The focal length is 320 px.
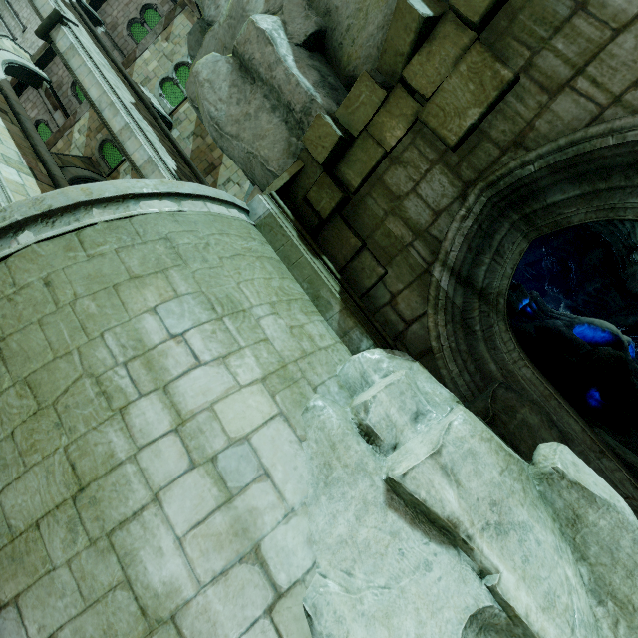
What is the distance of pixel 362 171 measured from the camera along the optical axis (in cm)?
487

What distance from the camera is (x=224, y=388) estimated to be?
2.98m

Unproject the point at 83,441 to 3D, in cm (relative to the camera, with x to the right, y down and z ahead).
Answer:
(-193, 100, 262)

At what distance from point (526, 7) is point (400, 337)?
422 cm

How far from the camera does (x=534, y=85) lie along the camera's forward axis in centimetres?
367

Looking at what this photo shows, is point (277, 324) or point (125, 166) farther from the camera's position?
point (125, 166)

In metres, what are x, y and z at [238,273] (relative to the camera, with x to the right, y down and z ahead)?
(-0.97, -0.55, 3.85)

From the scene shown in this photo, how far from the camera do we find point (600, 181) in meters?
3.72

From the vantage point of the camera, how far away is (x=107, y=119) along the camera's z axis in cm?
805

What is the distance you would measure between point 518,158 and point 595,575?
13.8ft

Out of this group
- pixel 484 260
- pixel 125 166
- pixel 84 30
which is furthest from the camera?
pixel 125 166

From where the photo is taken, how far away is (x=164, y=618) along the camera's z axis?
2.28m

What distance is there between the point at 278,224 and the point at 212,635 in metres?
4.62

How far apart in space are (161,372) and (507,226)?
4561mm

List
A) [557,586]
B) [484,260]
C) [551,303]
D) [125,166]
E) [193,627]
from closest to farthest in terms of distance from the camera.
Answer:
[193,627], [557,586], [484,260], [125,166], [551,303]

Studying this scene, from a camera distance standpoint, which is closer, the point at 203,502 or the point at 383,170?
the point at 203,502

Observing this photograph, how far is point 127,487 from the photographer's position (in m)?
2.52

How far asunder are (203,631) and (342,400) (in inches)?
83.8

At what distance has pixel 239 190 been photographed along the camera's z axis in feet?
43.7

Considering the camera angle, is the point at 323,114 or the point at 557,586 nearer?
the point at 557,586

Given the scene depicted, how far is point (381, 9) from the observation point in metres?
4.60

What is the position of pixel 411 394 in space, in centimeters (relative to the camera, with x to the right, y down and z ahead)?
(95, 77, 328)

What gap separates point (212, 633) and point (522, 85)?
19.9ft
